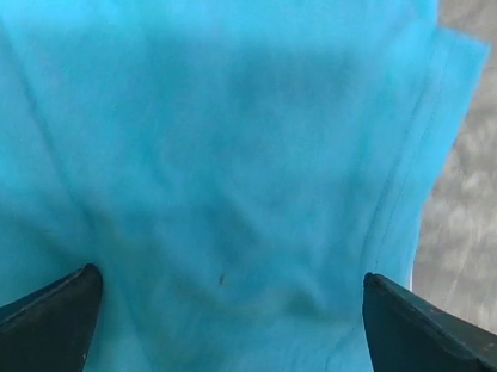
gap fingertips the teal cloth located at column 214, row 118 (meters): 0.05
